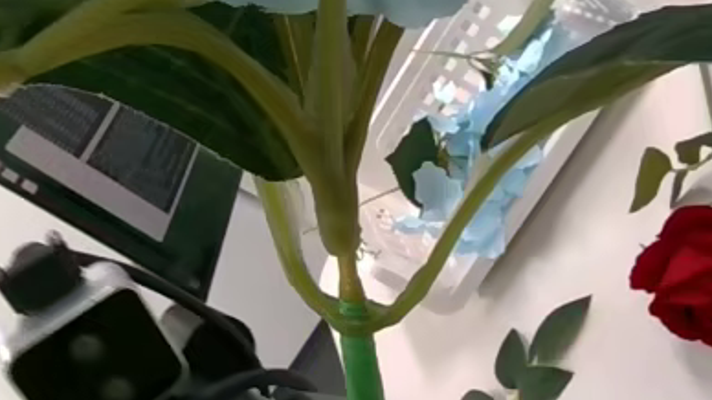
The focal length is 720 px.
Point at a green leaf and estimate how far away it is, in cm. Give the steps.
Pixel: (560, 329)
Edge pixels: (539, 362), (579, 298)
Size in the image = sqrt((579 - 539)**2 + (362 - 298)**2) = 75 px
Actual size ~ 6.3 cm
Depth = focal length * actual size / size in the image = 720 * 6.3 / 75 = 60.5 cm
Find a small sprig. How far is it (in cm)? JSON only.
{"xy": [523, 373], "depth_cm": 61.2}
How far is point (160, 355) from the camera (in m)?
0.226
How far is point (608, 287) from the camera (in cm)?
58.1
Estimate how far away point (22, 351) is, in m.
0.200
